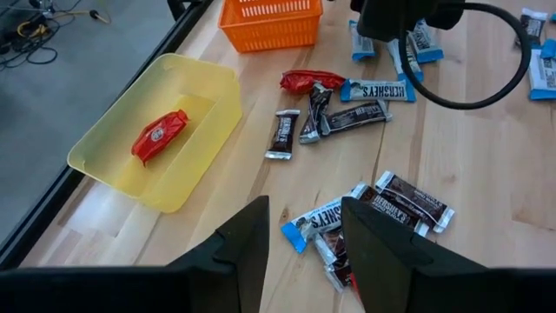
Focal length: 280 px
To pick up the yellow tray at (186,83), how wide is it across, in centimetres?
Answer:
approx. 14 centimetres
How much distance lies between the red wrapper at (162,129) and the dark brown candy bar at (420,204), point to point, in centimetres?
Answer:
approx. 31 centimetres
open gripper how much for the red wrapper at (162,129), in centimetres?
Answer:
approx. 4 centimetres
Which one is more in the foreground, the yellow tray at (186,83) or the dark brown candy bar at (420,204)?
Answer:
the dark brown candy bar
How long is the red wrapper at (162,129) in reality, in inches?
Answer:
approx. 3 inches
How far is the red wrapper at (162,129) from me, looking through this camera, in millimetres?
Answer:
approx. 363 millimetres
